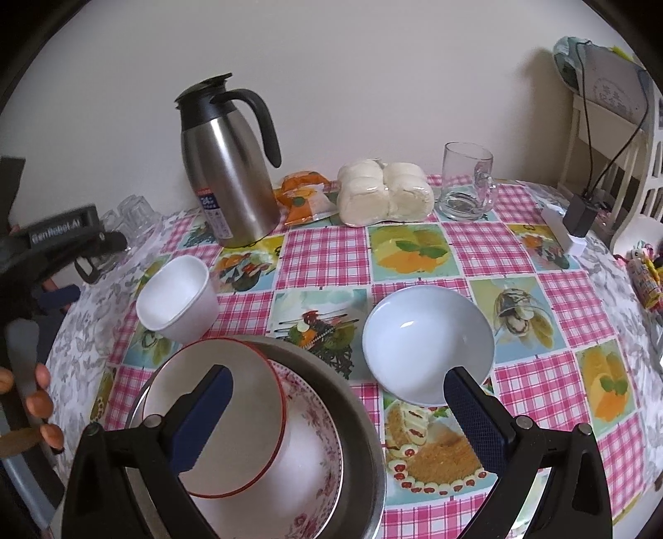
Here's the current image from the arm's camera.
Q1. Length of the straight line joining the floral plate located at (315, 469) and point (298, 233) (cm)? Tell me briefly.
A1. approx 33.1 cm

Q2. Give me the depth of point (140, 355). Measure in cm. Tell me briefly.
A2. I'd say 28.1 cm.

Q3. Need the farther of the floral plate located at (315, 469) and point (485, 120) from the camera. Tell me briefly.
A3. I'd go with point (485, 120).

Q4. So how far away from us is point (298, 233) in this picture (cm)? Tell me briefly.
A4. 39.4 cm.

